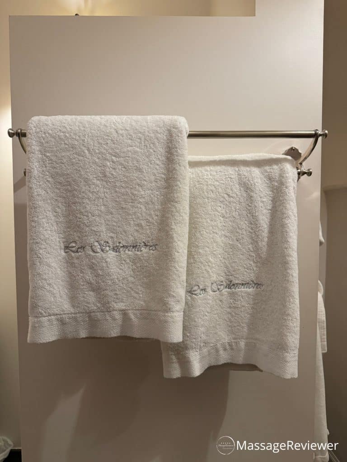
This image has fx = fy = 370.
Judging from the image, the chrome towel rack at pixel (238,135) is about 659 millimetres long.
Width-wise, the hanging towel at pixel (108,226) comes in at 312 millimetres.
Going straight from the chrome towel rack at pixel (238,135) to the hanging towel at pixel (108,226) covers 330 millimetres.
